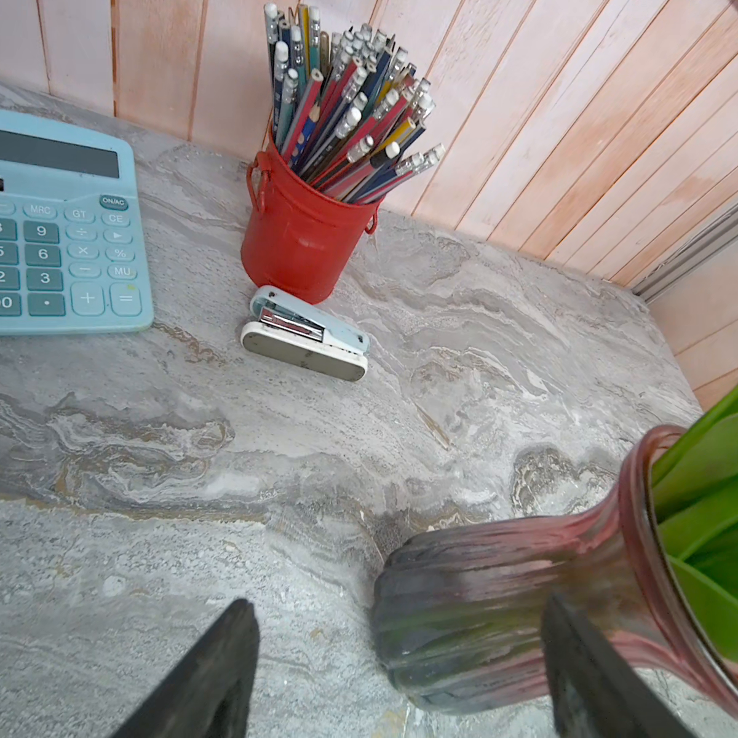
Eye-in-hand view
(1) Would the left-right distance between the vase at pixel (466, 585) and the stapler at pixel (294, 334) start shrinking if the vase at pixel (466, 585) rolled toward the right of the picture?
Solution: no
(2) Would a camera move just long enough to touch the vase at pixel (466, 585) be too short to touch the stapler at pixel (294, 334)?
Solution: yes
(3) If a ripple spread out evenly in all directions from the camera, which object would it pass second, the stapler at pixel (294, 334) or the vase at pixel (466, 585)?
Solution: the stapler
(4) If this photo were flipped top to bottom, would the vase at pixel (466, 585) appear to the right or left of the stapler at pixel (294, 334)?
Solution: right
